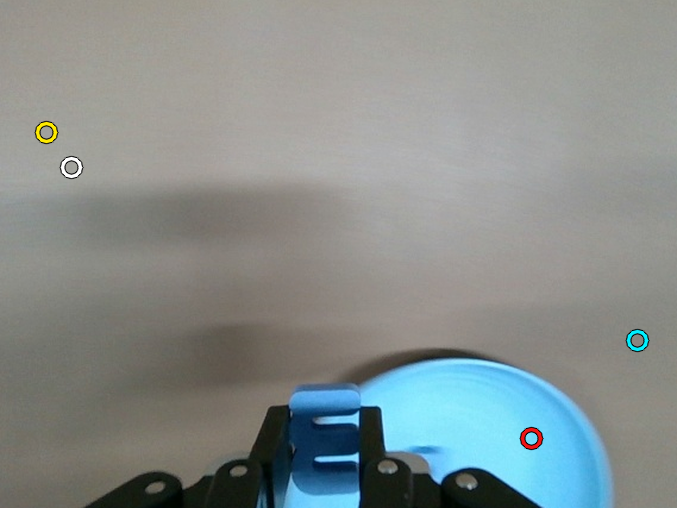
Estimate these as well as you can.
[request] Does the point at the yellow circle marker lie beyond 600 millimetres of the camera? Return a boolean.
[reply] False
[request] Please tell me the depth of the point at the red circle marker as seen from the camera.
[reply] 285 millimetres
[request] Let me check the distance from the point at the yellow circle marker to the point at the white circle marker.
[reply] 22 millimetres
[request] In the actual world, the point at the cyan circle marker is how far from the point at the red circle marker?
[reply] 93 millimetres
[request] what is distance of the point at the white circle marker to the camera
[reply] 259 millimetres
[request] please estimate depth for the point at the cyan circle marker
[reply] 286 millimetres
